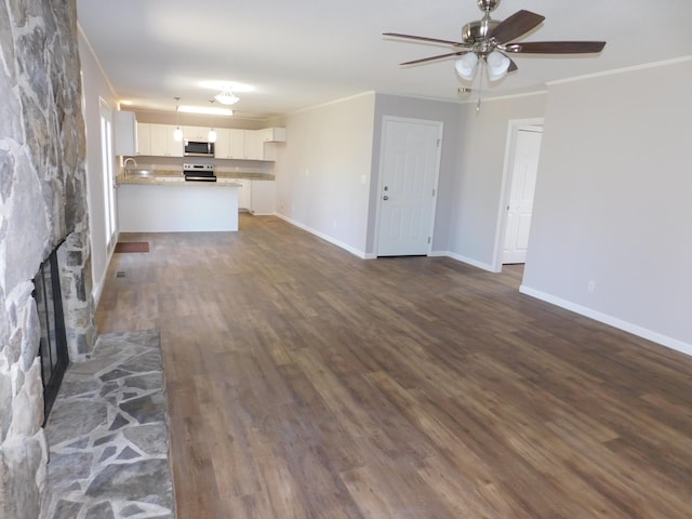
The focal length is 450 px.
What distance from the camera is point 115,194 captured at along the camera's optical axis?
7.19 meters

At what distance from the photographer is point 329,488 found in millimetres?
2096

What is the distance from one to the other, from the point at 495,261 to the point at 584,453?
4250 millimetres

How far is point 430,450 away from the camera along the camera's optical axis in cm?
240

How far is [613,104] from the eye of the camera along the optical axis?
14.5 feet

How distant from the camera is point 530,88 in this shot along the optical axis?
545cm

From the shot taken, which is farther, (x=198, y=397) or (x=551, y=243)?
(x=551, y=243)

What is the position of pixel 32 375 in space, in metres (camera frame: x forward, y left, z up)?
(1.49, 1.04, -0.38)

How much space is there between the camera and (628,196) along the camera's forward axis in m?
4.30

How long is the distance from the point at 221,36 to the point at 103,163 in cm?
229

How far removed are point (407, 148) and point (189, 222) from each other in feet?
13.9

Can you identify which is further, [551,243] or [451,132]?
[451,132]

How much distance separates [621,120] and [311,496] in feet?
14.4

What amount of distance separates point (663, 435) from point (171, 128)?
10736 mm

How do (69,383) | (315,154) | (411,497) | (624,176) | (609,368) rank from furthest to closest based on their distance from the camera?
(315,154) > (624,176) > (609,368) > (69,383) > (411,497)

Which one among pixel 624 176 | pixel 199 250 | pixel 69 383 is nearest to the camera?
pixel 69 383

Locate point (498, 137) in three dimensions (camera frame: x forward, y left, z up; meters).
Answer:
(6.31, -2.15, 1.71)

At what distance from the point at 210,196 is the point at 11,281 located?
7398mm

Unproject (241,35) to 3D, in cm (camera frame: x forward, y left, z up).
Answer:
(376, 87, 188)

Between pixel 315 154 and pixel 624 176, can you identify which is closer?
pixel 624 176

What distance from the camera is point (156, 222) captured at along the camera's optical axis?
814 centimetres

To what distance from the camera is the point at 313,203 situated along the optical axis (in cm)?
889

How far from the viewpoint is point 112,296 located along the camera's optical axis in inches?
177
